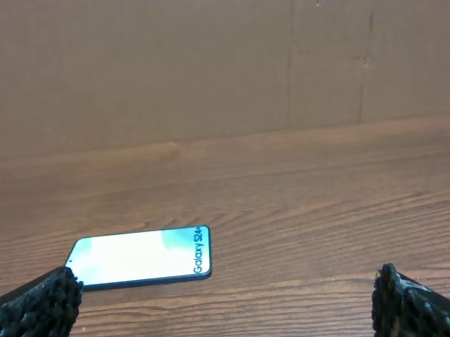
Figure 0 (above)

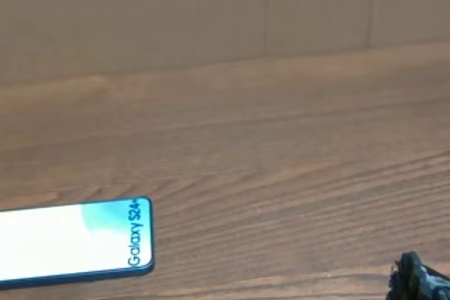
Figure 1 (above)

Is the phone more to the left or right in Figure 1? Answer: Left
